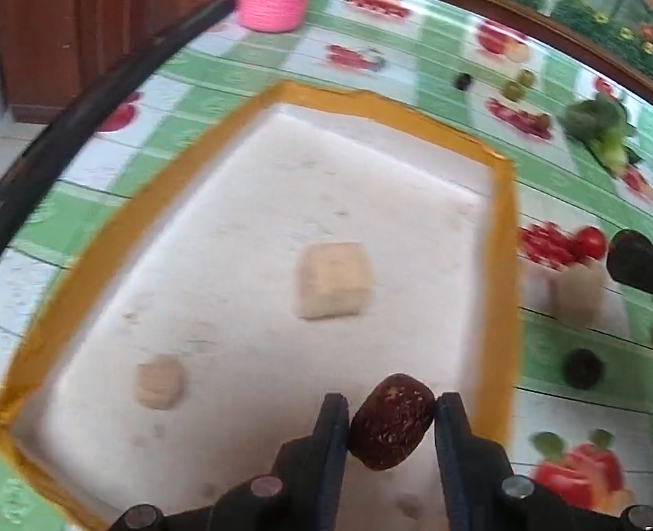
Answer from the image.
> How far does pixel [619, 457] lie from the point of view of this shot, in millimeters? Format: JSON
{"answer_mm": 192}
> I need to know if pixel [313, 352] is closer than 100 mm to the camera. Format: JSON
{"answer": false}
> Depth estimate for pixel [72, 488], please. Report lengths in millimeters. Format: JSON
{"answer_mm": 136}
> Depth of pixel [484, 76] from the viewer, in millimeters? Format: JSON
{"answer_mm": 483}
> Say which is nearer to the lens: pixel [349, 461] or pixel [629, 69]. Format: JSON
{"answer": "pixel [349, 461]"}
